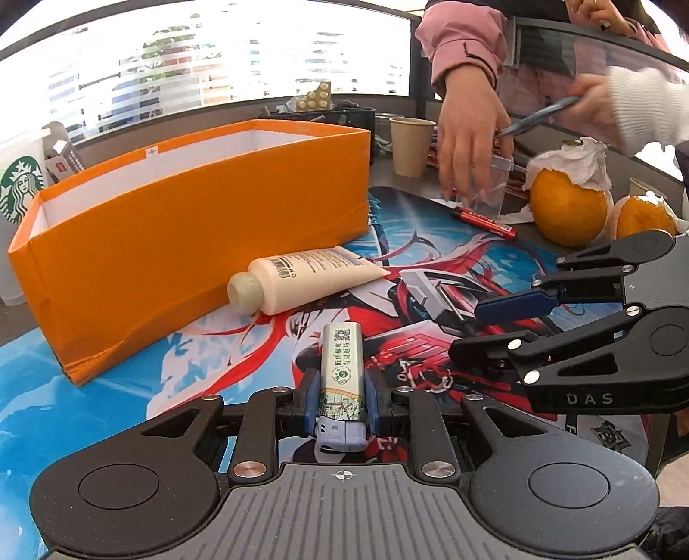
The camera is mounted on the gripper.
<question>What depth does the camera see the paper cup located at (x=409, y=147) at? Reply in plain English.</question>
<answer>467 millimeters, roughly.</answer>
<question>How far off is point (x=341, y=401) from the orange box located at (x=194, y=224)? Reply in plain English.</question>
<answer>My estimate is 138 millimeters.</answer>
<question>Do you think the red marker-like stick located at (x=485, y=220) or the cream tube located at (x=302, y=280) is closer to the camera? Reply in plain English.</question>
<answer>The cream tube is closer to the camera.</answer>
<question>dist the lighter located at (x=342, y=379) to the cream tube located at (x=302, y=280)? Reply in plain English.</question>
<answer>roughly 98 millimeters</answer>
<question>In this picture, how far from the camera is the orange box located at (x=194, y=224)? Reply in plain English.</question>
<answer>Looks like 179 millimeters.</answer>
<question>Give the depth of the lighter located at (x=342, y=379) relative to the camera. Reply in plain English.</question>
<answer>Around 127 millimeters.</answer>
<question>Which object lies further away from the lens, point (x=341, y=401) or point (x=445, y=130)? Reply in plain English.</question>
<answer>Point (x=445, y=130), by depth.</answer>
